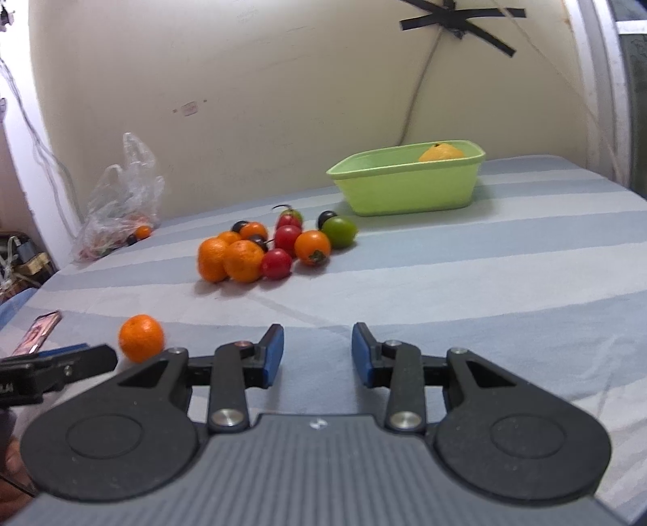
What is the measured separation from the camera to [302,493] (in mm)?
36

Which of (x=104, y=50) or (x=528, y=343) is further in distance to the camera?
(x=104, y=50)

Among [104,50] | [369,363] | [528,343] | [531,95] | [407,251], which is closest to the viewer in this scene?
[369,363]

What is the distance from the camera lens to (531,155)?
0.394 metres

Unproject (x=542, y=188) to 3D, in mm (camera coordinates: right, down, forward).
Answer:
(263, -85, 273)

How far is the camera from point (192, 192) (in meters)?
0.581

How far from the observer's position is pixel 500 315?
0.144m

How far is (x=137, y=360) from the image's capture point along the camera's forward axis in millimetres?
182

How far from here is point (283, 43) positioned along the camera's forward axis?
401 millimetres

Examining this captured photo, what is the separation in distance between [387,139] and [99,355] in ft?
1.557

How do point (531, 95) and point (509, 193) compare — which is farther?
point (531, 95)

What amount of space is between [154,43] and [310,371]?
654 mm

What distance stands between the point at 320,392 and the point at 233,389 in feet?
0.264

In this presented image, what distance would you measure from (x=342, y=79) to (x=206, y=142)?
0.281 meters

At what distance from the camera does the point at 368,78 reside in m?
0.409

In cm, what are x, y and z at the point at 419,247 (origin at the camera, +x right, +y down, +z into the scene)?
(8.2, -1.1, 23.2)

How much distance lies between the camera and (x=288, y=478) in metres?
0.039

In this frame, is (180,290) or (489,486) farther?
(180,290)

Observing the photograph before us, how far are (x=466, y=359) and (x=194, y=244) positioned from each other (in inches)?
15.06

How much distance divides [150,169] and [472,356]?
0.664 meters

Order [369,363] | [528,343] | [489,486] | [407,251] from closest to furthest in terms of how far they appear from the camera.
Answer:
[489,486] → [369,363] → [528,343] → [407,251]

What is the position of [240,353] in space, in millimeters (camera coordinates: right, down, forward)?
(-26, 32, 98)

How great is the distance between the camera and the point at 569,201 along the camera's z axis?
0.748ft
